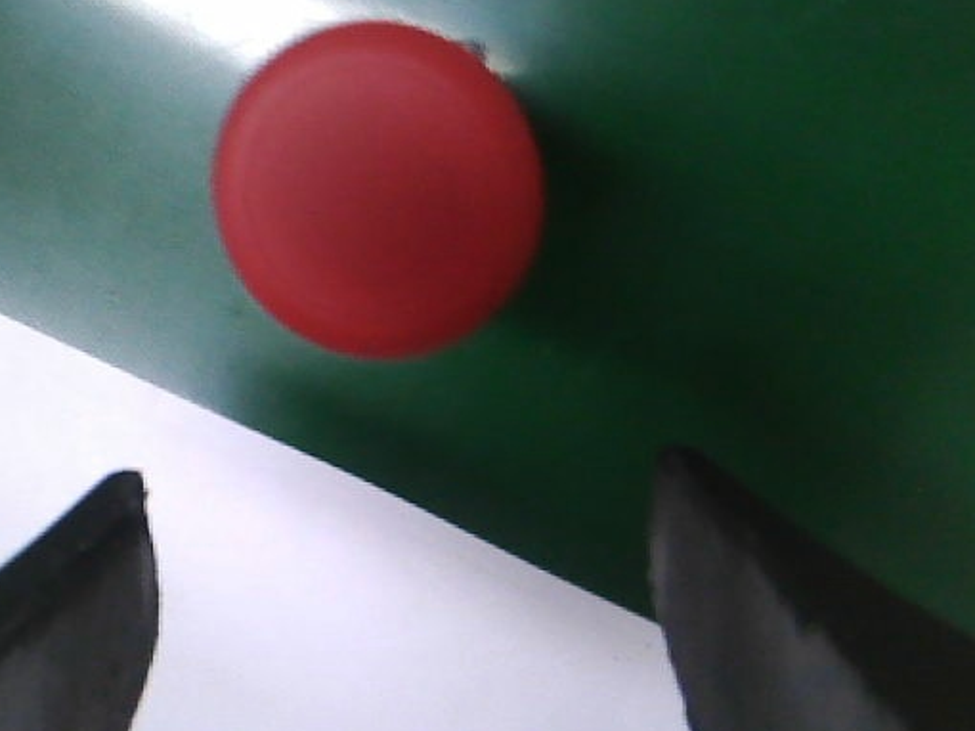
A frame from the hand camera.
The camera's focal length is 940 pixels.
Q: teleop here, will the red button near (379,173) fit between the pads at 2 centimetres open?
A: No
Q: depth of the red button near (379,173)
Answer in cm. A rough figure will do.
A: 11 centimetres
